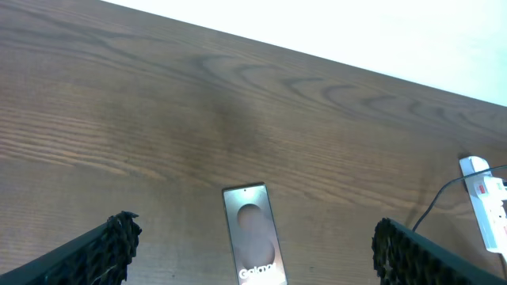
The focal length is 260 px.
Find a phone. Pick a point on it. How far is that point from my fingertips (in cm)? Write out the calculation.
Where the fingertips would meet: pixel (253, 233), depth: about 9.5 cm
Phone: pixel (249, 214), depth: about 42.8 cm
Forward = object depth - fingertip depth = 42.8 - 9.5 = 33.3 cm
Right of the fingertips: about -1.0 cm
Down from the fingertips: about 8.6 cm
Straight-line distance = sqrt(forward^2 + right^2 + down^2) = sqrt(33.3^2 + (-1.0)^2 + 8.6^2) = 34.4 cm
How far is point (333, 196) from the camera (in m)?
0.483
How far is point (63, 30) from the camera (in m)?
0.474
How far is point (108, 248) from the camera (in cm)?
8.5
